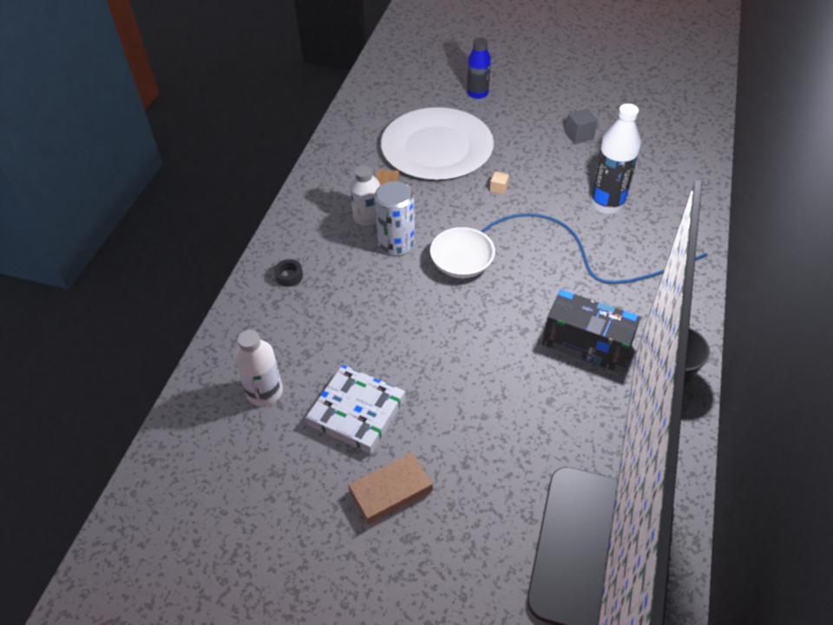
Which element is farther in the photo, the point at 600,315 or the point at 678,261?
the point at 600,315

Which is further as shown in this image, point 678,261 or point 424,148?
point 424,148

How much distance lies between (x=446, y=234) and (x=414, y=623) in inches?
26.09

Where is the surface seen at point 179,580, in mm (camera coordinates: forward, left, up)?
(1023, 311, -351)

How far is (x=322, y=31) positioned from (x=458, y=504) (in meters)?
2.636

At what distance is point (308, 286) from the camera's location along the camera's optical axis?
1344mm

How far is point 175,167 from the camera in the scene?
2974 millimetres

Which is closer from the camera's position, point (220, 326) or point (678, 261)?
point (678, 261)

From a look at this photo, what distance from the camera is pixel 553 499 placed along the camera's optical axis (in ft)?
3.530

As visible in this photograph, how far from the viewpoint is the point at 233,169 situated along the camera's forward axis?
2959 millimetres

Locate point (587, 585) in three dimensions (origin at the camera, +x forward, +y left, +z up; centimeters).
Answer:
(100.0, -21.9, -35.0)

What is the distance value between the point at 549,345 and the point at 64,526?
1.495 metres

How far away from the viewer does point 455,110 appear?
1625 mm

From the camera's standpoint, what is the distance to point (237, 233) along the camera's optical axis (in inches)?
107.93

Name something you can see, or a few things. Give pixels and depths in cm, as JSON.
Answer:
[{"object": "bottle", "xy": [616, 162], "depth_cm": 135.3}]

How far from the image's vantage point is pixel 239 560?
103.9 cm

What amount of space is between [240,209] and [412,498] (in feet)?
6.409

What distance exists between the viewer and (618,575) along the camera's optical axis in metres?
0.799
